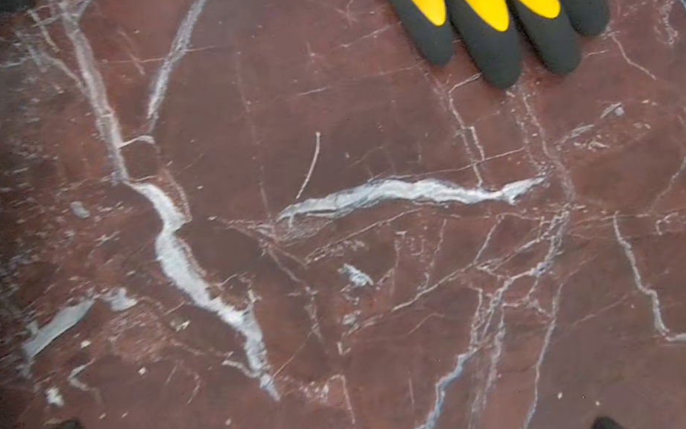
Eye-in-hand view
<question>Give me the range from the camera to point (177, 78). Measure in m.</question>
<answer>Maybe 0.257 meters.</answer>
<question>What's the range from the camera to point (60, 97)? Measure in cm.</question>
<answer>Roughly 25.1 centimeters.</answer>
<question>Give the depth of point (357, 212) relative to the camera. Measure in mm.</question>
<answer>Estimated at 243 millimeters.</answer>
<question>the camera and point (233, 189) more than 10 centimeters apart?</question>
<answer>Yes.</answer>
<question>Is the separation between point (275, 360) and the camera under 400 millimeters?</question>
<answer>Yes.</answer>
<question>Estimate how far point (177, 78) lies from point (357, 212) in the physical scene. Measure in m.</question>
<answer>Approximately 0.116 meters.</answer>
